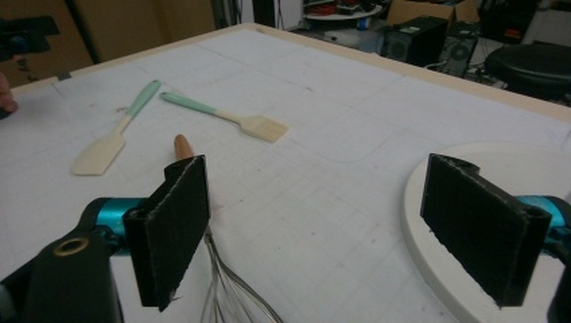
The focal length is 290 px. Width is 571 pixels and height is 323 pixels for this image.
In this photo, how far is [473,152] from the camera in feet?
0.879

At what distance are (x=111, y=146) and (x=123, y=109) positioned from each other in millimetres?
89

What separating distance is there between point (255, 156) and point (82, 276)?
0.246 m

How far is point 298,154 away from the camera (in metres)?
0.297

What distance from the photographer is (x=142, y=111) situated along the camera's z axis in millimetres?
382

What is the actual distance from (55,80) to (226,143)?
43.1cm

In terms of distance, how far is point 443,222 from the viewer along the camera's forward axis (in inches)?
3.59

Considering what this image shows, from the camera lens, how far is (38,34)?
325 millimetres

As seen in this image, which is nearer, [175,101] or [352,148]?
[352,148]

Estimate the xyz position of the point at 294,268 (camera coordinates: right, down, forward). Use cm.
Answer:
(0.6, 7.4, 20.0)

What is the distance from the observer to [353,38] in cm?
254.2

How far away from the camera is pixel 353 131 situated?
0.324 meters

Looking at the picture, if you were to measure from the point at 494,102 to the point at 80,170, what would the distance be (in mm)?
475

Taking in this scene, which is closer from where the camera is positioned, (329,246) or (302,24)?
(329,246)

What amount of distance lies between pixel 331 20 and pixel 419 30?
1.432 m

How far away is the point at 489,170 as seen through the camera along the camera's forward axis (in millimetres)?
250

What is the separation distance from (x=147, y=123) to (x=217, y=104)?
0.089 metres

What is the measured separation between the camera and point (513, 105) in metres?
0.353

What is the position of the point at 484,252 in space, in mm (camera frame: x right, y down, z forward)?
(50, 23, 73)

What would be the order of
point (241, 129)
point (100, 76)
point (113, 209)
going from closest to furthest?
point (113, 209) → point (241, 129) → point (100, 76)

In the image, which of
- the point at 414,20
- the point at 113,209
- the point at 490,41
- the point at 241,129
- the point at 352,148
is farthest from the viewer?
the point at 490,41

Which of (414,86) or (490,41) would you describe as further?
(490,41)

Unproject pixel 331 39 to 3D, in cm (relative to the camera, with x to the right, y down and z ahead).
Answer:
(40.0, -105.6, 254.5)
